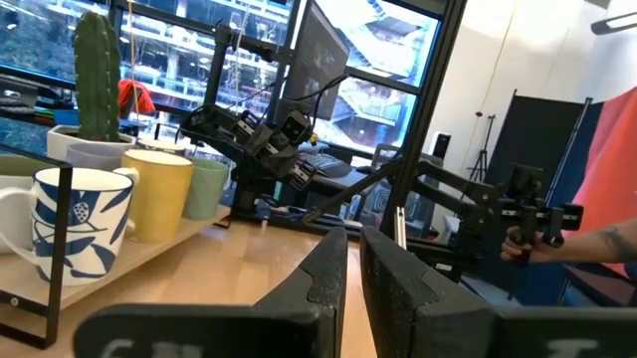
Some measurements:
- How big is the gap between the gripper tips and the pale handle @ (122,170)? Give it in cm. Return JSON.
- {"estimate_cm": 38.8}
